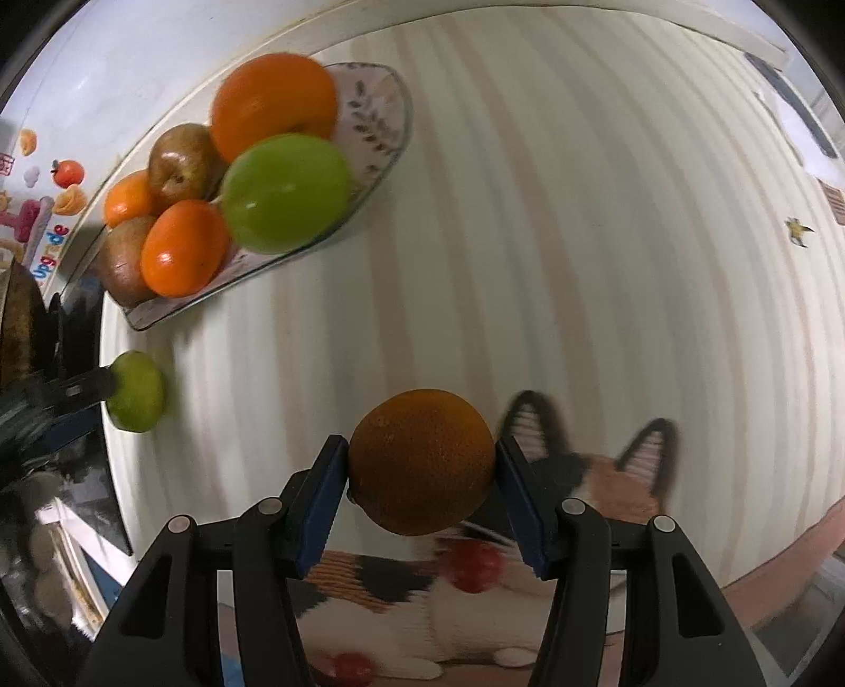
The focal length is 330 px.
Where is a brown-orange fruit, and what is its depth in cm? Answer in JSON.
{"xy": [421, 452], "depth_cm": 9.4}
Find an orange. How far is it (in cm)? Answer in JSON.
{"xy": [256, 115], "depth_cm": 10.5}
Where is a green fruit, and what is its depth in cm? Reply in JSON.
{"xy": [289, 187], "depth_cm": 10.4}
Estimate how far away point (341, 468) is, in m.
0.100
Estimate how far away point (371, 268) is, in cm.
15.9
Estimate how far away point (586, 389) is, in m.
0.131
